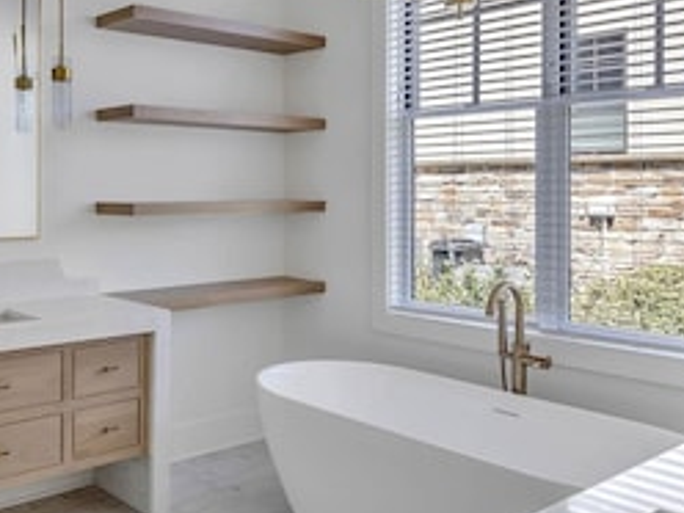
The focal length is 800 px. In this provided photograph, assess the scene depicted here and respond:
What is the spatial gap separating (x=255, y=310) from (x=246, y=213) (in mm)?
534

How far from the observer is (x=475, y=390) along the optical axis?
133 inches

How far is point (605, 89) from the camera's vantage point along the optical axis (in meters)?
3.27

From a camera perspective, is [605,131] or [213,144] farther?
[213,144]

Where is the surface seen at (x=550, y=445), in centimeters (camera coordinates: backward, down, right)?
(-310, 64, 67)

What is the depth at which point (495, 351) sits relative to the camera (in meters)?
3.54

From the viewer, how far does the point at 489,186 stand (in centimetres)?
361

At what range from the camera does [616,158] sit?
3.27 m

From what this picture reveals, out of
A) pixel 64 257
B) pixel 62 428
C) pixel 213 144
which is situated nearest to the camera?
pixel 62 428

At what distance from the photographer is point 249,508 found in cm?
329

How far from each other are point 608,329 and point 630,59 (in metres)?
0.99

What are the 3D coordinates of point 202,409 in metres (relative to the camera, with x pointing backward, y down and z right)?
(-3.90, 0.74, -0.69)

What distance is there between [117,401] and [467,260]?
1.62 m

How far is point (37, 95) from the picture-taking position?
3082mm

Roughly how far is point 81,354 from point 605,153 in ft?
6.80

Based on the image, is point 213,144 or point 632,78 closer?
point 632,78

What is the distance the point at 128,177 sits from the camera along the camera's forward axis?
3508mm

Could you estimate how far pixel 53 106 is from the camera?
10.1 feet

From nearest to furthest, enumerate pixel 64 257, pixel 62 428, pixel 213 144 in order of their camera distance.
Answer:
pixel 62 428 → pixel 64 257 → pixel 213 144

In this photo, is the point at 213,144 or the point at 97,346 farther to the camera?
the point at 213,144

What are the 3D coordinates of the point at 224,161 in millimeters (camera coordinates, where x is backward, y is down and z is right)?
(-3959, -477, -595)

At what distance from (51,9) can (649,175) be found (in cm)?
236

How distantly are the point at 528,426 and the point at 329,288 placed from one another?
1.23 m
